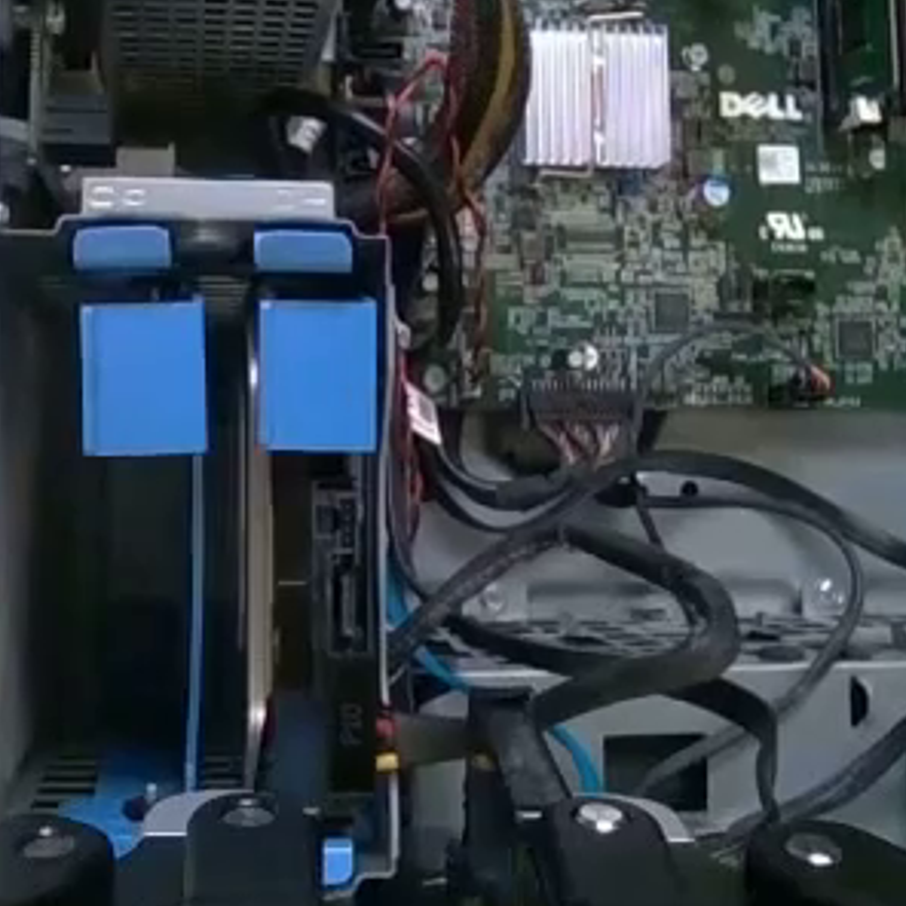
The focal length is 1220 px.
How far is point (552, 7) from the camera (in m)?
0.36
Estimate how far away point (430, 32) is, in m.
0.36
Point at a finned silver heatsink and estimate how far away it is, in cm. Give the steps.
Location: (598, 96)
Edge pixels: (598, 26), (598, 166)
Span in pixels = 166 - 26 = 140 px
Actual span ≈ 4.2 cm
Distance from the camera = focal length × actual span / span in pixels = 1220 × 4.2 / 140 = 36.6 cm
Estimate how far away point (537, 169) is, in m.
0.36
